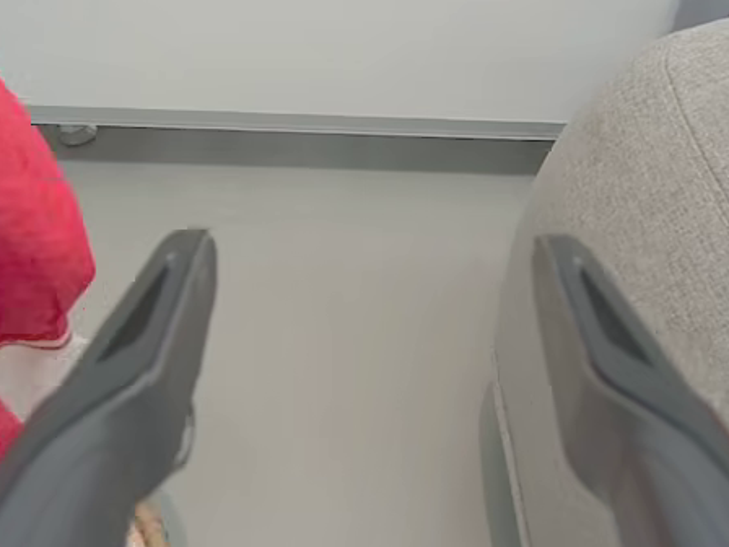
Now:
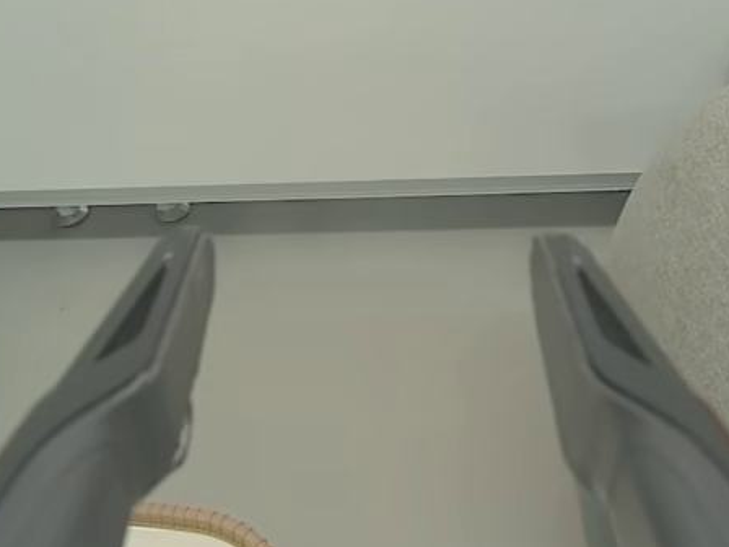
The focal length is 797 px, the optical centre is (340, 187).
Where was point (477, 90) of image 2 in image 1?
[406, 26]
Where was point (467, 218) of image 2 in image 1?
[388, 160]
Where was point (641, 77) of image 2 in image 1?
[575, 24]
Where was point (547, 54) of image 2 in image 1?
out of view
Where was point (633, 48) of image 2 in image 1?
out of view
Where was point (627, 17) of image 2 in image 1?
out of view
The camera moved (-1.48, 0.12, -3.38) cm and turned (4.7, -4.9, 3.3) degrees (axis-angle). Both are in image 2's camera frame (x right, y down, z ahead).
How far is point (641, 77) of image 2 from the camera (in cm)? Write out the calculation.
Match in image 1: (575, 24)
Lens distortion: small
With the camera's turn undone = (575, 24) rotated by (-4.7, 4.9, -3.3) degrees = (639, 72)
Disparity in y = 72 − 77 = -5 px, too small to triangulate
Depth ≈ 68.6 cm
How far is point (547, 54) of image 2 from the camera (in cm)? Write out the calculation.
Match in image 1: out of view, so can't triangulate
Depth ≈ 67.7 cm
